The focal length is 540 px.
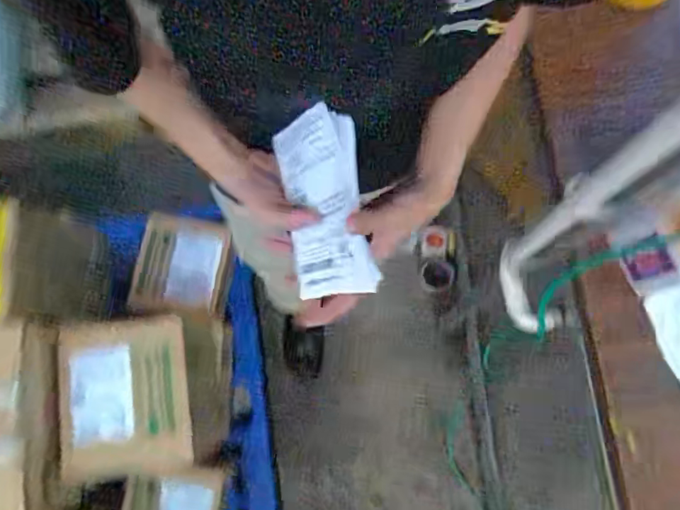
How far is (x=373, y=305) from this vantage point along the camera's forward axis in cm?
140.7

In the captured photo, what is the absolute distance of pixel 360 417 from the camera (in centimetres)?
136.7

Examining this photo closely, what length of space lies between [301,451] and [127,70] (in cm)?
104.3

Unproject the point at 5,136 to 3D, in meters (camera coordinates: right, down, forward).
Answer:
(-0.762, -0.270, 1.232)

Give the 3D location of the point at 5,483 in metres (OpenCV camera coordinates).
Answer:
(-0.512, 0.349, 0.827)

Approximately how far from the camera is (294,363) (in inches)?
52.54

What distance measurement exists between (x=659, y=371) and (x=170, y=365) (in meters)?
0.738

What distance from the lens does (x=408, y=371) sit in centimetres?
138.7

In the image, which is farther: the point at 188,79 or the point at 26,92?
the point at 26,92

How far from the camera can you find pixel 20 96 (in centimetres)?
127.4

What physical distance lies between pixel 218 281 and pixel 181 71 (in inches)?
29.69

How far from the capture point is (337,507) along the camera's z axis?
1.286 m

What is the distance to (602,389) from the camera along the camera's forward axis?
0.548 metres

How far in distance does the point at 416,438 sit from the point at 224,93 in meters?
1.071

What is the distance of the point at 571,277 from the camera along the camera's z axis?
0.579m

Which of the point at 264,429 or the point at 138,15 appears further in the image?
the point at 264,429

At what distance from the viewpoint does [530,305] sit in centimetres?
62.0

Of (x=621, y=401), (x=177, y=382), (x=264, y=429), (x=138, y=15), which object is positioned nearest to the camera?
(x=138, y=15)

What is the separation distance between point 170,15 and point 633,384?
569mm

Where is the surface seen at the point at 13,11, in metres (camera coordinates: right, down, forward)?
(-0.774, -0.576, 1.281)

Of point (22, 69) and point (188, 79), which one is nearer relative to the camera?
point (188, 79)

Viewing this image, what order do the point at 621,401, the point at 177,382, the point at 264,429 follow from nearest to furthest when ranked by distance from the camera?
the point at 621,401 < the point at 177,382 < the point at 264,429

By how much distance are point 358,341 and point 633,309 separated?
2.949 ft
